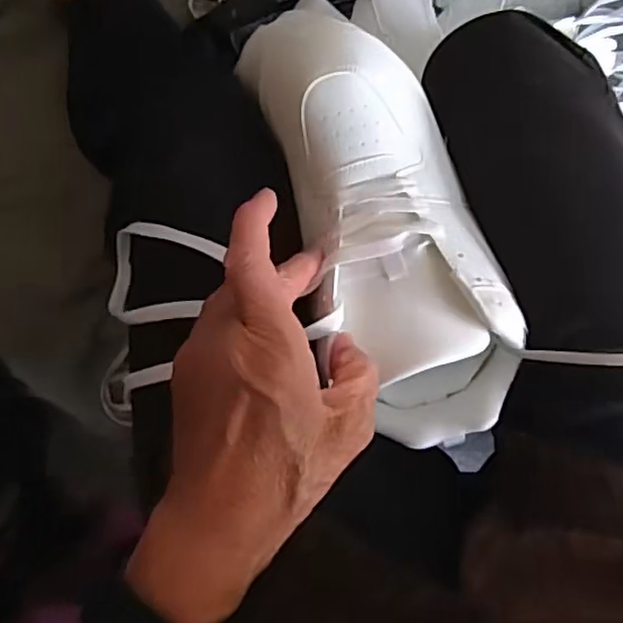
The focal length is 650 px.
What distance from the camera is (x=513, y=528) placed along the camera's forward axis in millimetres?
367

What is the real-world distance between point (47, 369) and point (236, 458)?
1.969ft

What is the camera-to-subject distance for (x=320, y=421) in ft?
0.915

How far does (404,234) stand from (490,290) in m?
0.054

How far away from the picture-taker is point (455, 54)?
1.338 feet

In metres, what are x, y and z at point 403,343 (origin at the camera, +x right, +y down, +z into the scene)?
(0.051, 0.016, 0.346)

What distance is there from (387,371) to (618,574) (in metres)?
0.159

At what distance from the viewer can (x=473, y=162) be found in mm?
395

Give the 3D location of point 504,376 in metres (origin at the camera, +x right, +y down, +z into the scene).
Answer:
(0.117, 0.037, 0.382)

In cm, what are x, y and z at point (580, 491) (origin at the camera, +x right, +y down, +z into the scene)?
(15.2, 9.9, 36.0)

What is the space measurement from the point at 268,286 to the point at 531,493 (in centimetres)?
20.9

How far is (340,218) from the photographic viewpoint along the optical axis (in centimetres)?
34.8

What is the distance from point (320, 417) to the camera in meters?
0.279

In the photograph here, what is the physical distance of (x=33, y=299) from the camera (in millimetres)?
793

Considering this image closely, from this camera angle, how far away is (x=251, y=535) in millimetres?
279

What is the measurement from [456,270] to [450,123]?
4.83 inches

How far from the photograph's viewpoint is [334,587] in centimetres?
33.9
